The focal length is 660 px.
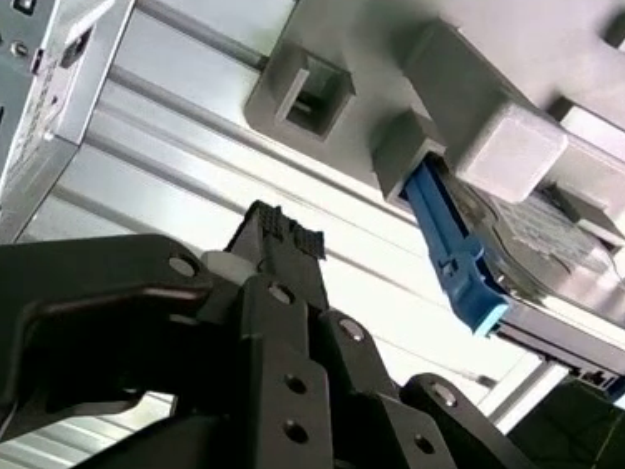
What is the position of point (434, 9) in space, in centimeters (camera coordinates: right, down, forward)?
(5.8, -10.8, 33.6)

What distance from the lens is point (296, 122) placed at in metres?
0.321

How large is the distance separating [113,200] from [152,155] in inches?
1.47

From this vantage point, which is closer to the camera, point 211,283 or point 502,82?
point 211,283

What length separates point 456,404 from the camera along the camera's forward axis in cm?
12.1

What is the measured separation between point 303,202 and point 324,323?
0.264 metres

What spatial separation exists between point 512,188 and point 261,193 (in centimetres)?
18.2

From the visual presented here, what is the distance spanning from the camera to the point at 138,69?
1.130 ft

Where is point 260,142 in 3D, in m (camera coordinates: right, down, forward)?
(-0.030, -0.051, 0.368)

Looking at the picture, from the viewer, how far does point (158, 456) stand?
3.02 inches

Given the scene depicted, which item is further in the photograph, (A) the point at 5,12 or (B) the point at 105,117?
(B) the point at 105,117

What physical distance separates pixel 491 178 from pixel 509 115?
0.021 m

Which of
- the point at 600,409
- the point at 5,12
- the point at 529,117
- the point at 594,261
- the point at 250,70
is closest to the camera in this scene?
the point at 5,12

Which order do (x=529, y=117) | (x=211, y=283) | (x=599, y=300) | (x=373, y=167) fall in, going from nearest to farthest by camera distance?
(x=211, y=283), (x=529, y=117), (x=599, y=300), (x=373, y=167)

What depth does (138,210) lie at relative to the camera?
1.257 ft

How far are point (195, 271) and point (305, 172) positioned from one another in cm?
27.0

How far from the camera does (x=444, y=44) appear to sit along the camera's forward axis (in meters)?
0.312

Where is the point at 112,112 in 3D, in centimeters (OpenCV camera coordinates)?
(-10.9, -6.7, 35.4)

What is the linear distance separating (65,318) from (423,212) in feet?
0.776

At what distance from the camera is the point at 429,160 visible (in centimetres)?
33.4

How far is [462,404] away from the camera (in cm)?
12.2

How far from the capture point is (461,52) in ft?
0.950

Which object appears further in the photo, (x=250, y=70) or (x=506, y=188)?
(x=250, y=70)
